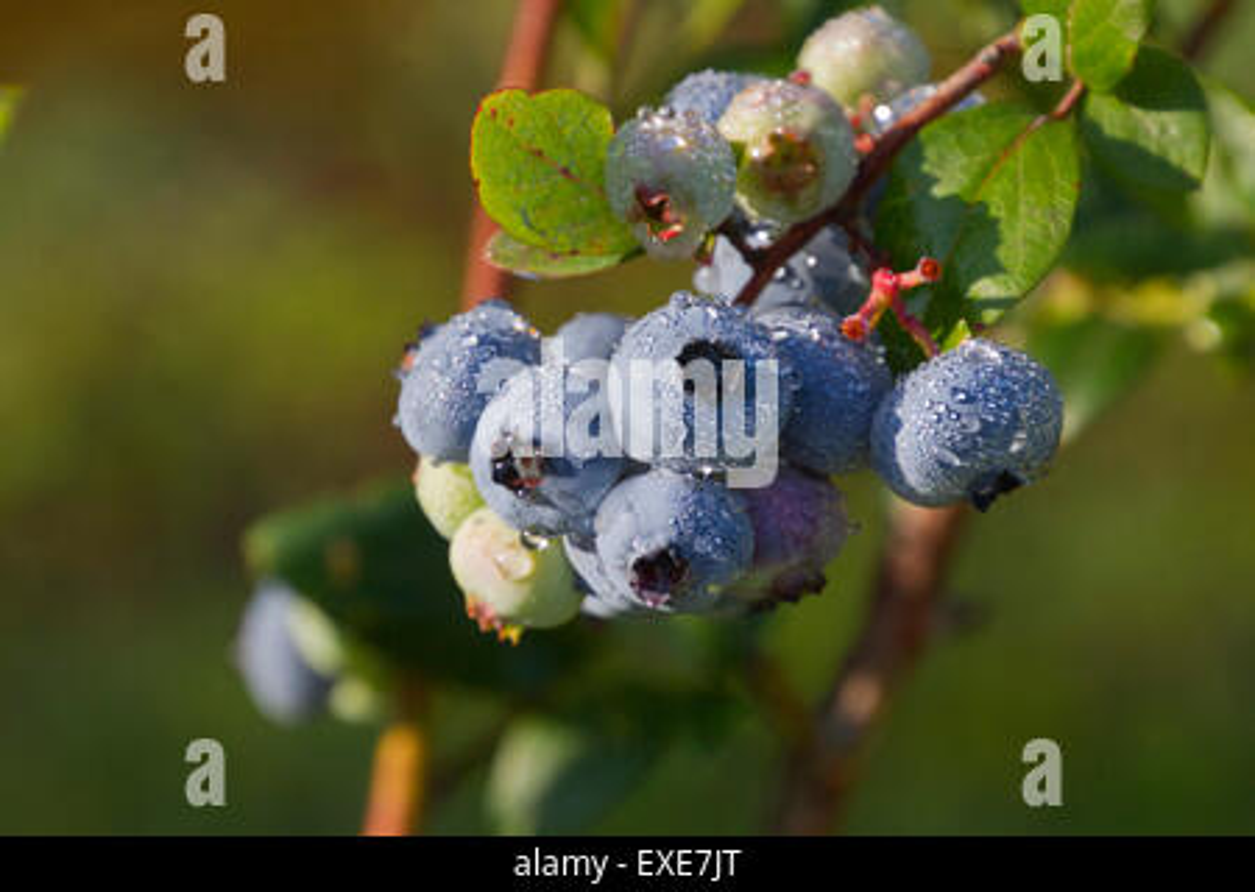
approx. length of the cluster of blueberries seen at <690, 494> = 4.5 cm
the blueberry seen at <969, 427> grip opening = 1.4 cm
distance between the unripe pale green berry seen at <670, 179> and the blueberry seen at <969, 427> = 2.7 cm
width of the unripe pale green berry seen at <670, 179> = 1.0 cm
